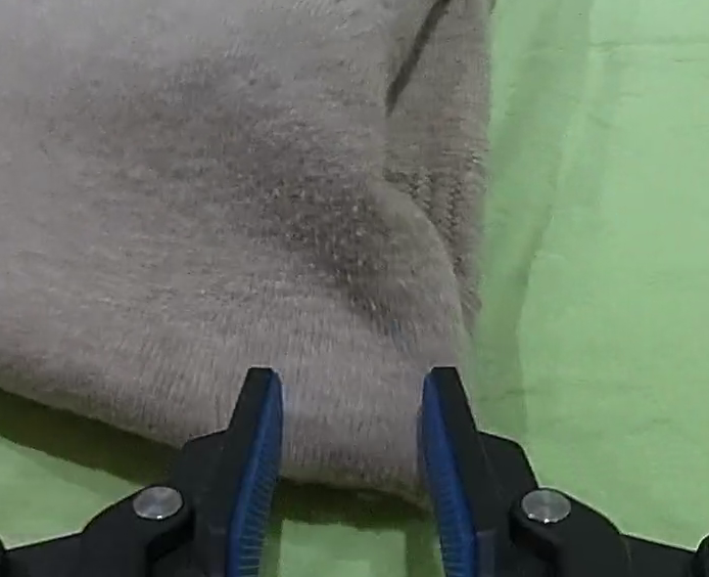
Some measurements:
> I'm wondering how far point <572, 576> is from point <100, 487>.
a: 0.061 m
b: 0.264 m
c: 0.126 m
c
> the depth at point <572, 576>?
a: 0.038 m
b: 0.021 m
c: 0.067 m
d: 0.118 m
c
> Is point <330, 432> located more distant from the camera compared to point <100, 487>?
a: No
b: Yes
a
